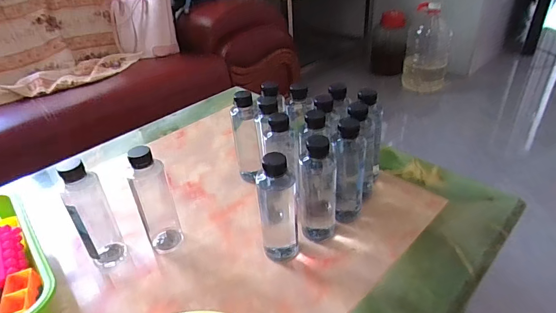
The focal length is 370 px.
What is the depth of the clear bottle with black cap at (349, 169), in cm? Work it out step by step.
Edges: (348, 116), (348, 222)
True size: about 16.7 cm
Size in pixels = 222 - 116 = 106 px
Distance = focal length * true size / size in pixels = 370 * 16.7 / 106 = 58.3 cm
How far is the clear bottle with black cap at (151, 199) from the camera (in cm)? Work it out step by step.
Edges: (138, 145), (168, 252)
True size: about 17.0 cm
Size in pixels = sqrt((168 - 138)^2 + (252 - 145)^2) = 111 px
Distance = focal length * true size / size in pixels = 370 * 17.0 / 111 = 56.7 cm
